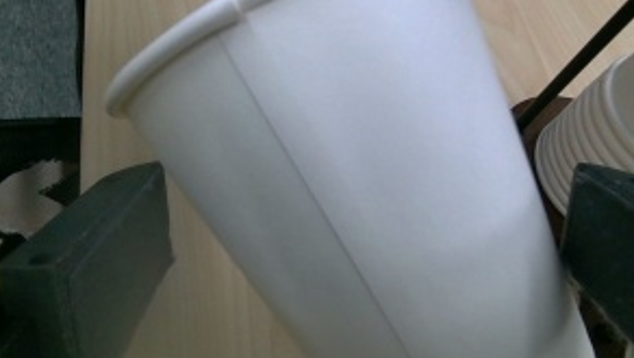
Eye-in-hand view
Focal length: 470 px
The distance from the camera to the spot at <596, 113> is 0.19m.
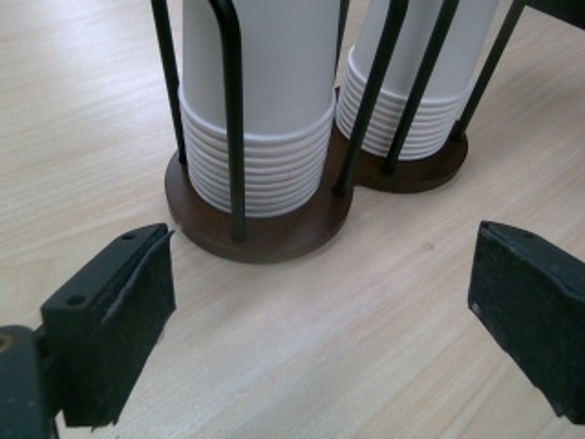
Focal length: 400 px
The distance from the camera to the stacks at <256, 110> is 0.16m.
